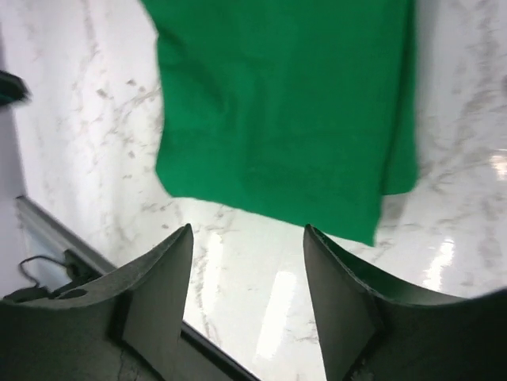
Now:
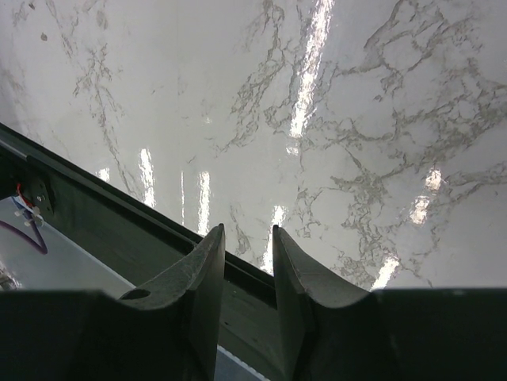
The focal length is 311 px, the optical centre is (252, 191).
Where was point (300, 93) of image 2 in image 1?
hidden
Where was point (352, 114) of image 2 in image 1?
hidden
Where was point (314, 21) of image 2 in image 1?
hidden
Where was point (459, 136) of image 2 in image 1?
out of view
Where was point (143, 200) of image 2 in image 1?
[220, 346]
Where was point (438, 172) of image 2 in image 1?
out of view
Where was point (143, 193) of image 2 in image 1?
[221, 341]
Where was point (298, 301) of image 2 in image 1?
on the gripper
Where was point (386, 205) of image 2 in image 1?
out of view
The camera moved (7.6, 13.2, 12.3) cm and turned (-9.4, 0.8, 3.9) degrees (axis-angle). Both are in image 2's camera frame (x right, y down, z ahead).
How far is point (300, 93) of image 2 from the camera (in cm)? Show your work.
In image 1: hidden, so can't triangulate
Depth ≈ 18.3 cm
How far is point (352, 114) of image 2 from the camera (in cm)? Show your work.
In image 1: hidden, so can't triangulate
Depth ≈ 17.3 cm
